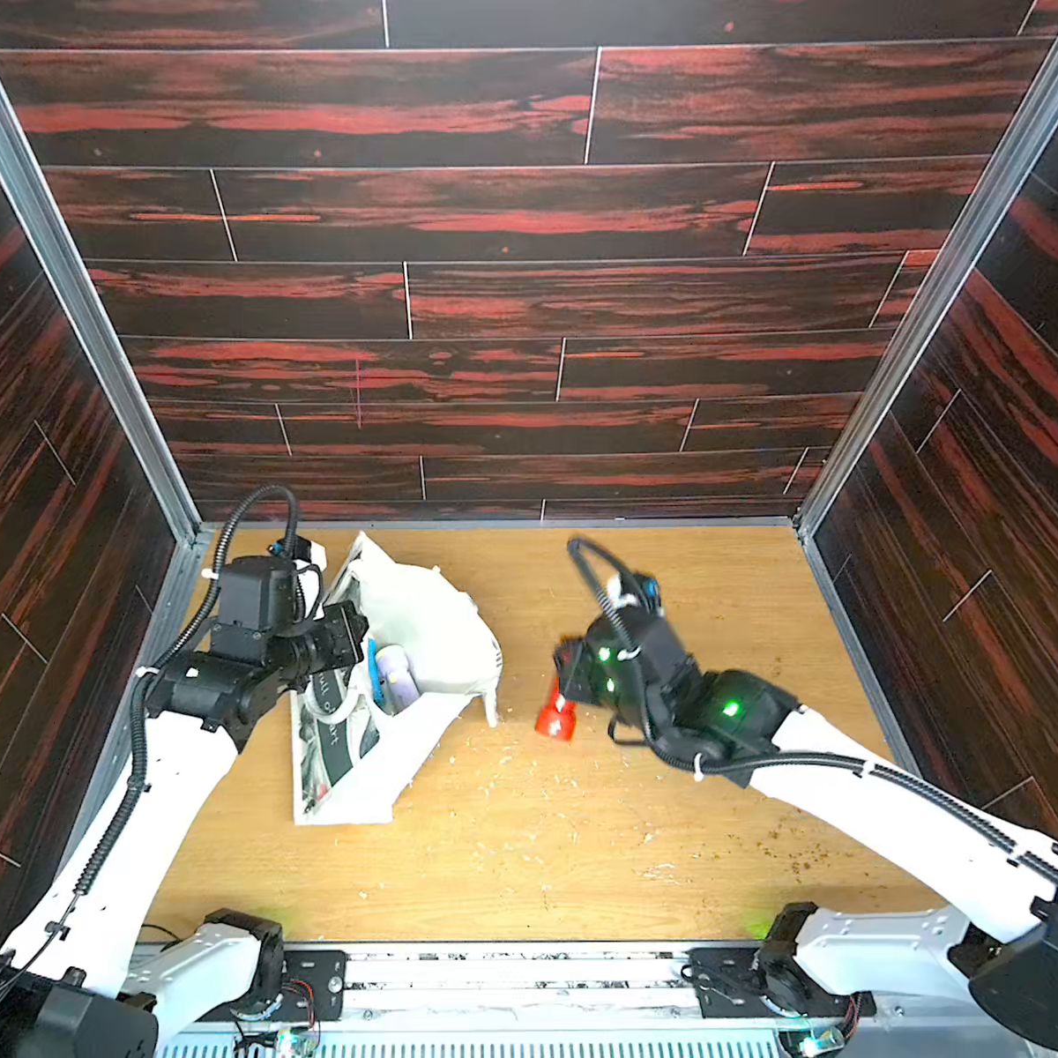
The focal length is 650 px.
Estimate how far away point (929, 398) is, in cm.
92.1
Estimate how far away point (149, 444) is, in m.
1.072
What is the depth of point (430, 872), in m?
0.838
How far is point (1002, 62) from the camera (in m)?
0.711
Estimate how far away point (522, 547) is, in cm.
120.1
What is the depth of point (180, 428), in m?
1.084
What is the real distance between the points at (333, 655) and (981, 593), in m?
0.819
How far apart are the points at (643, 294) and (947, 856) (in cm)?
75.3
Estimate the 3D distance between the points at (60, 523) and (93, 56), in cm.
53.7
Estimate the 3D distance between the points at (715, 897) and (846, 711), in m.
0.381
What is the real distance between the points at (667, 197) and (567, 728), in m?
0.655
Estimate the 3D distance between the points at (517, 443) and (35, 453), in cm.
69.8
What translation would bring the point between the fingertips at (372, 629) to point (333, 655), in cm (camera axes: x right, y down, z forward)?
-2.4, 1.9, -10.5
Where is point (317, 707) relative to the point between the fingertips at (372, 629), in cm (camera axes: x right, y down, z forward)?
-7.7, 10.2, 5.5
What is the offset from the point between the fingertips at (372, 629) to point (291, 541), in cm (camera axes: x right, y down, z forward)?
-6.4, -9.6, -11.7
